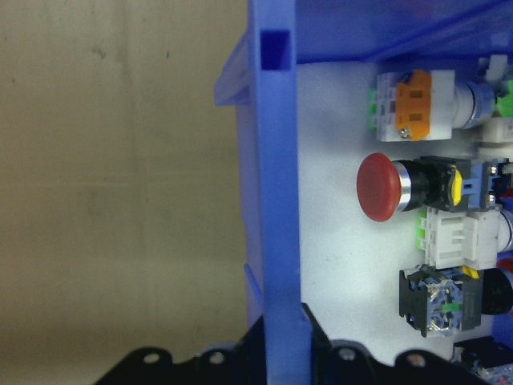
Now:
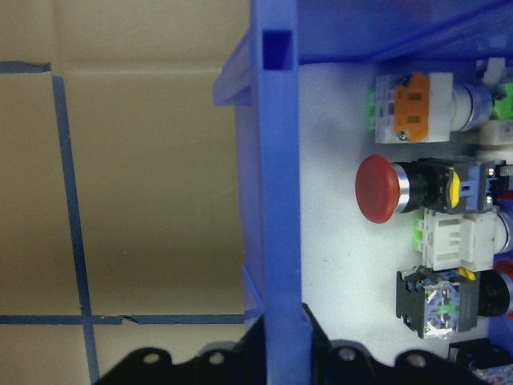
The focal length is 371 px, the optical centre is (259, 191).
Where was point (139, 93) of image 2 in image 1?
out of view
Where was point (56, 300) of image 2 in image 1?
out of view
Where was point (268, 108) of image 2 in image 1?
moved
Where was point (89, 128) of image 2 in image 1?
out of view
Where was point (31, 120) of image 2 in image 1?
out of view
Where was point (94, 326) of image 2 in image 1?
out of view
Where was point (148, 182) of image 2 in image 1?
out of view
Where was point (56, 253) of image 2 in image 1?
out of view
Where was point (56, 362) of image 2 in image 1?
out of view
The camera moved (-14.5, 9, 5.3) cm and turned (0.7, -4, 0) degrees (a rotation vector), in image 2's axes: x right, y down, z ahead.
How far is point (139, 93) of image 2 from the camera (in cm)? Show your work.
Match in image 1: out of view, so can't triangulate
Estimated depth ≈ 32.5 cm
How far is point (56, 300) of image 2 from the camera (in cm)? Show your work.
Match in image 1: out of view, so can't triangulate
Estimated depth ≈ 36.4 cm
